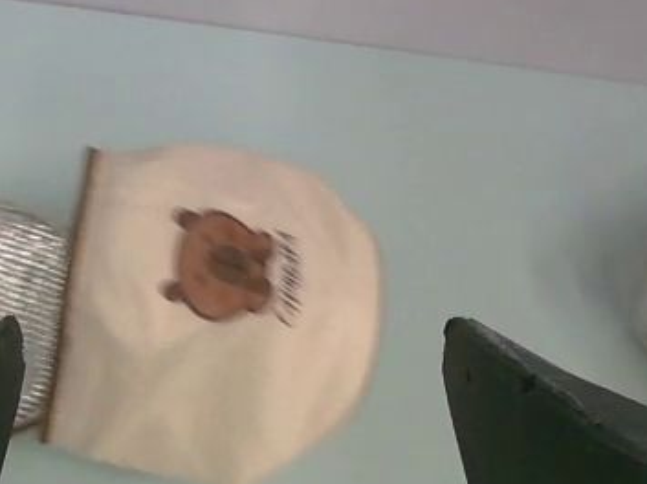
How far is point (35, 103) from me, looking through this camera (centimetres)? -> About 56.5 cm
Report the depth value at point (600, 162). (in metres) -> About 0.691 m
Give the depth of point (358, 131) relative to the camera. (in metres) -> About 0.639 m
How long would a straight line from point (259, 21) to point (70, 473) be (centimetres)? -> About 44.0 cm
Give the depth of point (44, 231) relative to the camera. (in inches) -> About 19.9 in
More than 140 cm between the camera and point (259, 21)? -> No
